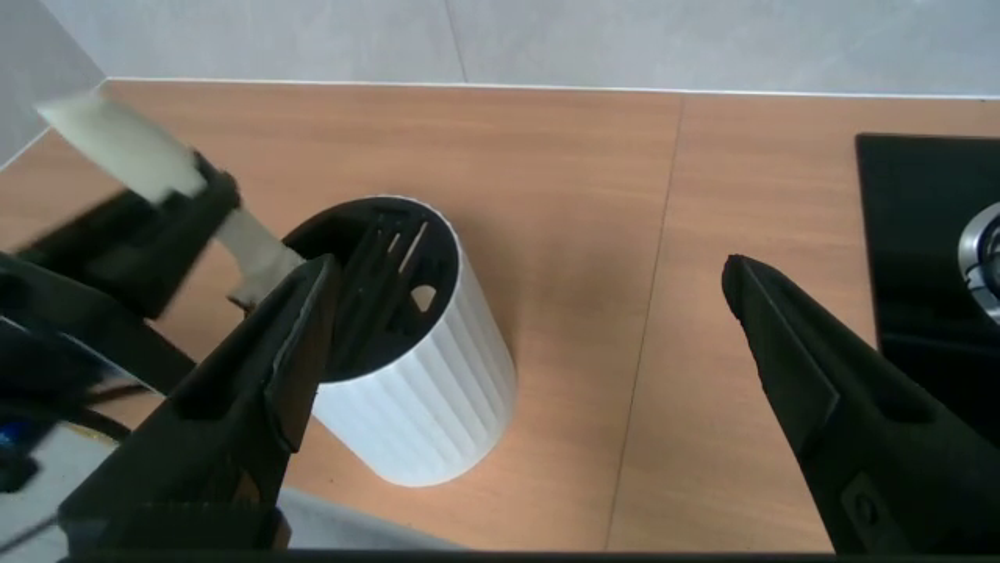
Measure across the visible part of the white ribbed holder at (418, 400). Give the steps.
True span ~ 16.0 cm
Edges: (372, 468), (486, 302)
Apparent span = sqrt((486 - 372)**2 + (468 - 302)**2) = 201 px
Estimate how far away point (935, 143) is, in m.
0.552
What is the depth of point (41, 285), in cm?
20.6
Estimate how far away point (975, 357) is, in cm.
42.0
